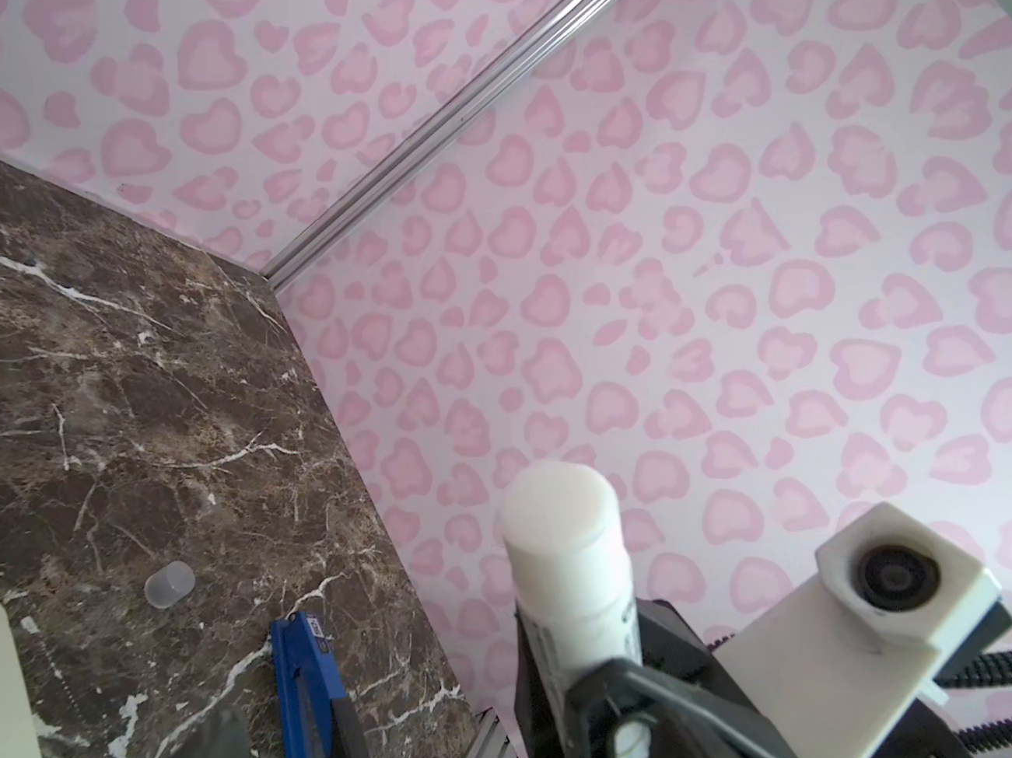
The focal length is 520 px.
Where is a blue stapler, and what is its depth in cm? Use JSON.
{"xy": [319, 717], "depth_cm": 42.8}
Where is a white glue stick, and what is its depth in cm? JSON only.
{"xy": [562, 520], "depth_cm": 10.0}
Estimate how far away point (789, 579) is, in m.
0.654
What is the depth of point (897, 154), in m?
0.621
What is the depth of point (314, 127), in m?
0.683
